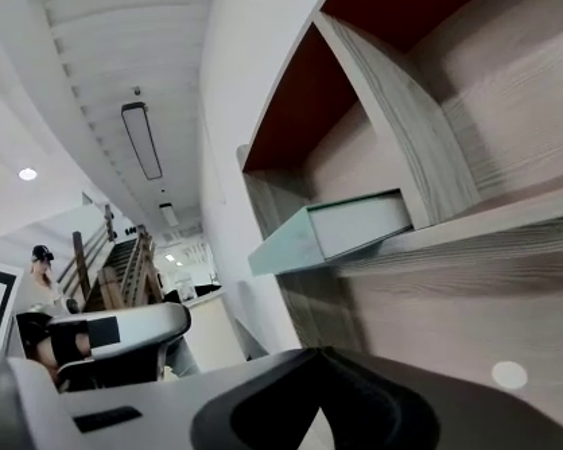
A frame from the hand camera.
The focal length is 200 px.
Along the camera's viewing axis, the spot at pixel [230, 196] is 1.21 m out.
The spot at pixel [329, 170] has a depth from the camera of 0.37 m.
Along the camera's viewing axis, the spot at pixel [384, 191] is 0.15 m out.
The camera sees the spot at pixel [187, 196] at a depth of 3.74 m.
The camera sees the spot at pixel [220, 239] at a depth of 2.15 m.
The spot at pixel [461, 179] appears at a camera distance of 0.13 m.
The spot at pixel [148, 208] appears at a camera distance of 3.58 m.
